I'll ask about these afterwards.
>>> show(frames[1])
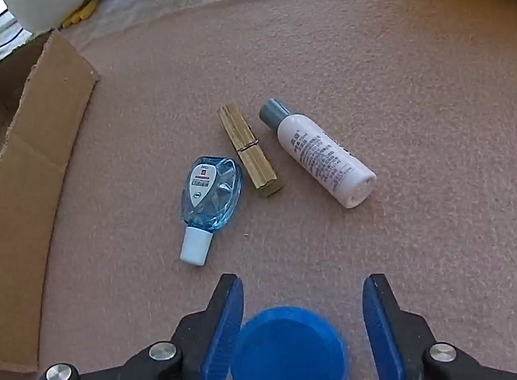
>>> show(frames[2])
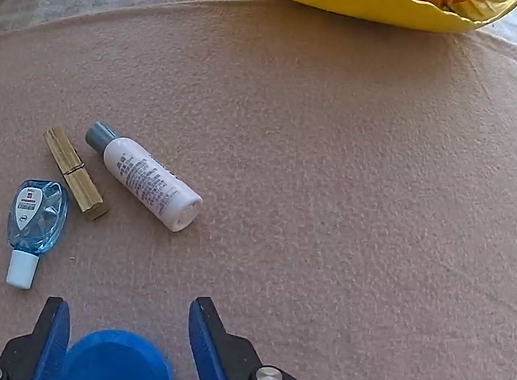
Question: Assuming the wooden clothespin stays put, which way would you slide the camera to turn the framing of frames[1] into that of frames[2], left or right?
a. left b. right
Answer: b. right

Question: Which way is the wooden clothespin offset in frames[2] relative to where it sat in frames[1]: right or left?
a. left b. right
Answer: a. left

